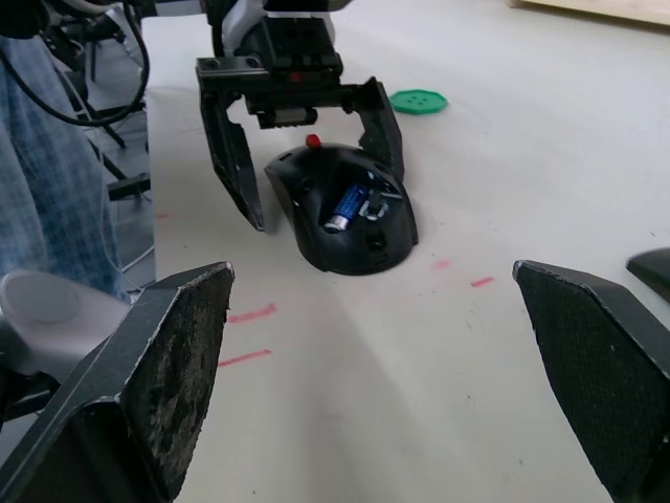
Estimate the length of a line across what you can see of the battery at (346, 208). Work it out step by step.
Actual size ≈ 2.6 cm
Endpoints: (334, 229), (362, 185)
Size in the image = √((362 − 334)² + (229 − 185)²) = 52 px
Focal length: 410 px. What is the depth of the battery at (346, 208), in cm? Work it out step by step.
Depth = focal length × actual size ÷ size in the image = 410 × 2.6 ÷ 52 = 20.5 cm
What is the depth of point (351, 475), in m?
0.12
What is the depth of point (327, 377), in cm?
14.5
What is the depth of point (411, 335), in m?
0.16
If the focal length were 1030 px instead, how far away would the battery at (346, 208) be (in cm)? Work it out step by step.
Depth = focal length × actual size ÷ size in the image = 1030 × 2.6 ÷ 52 = 51.5 cm
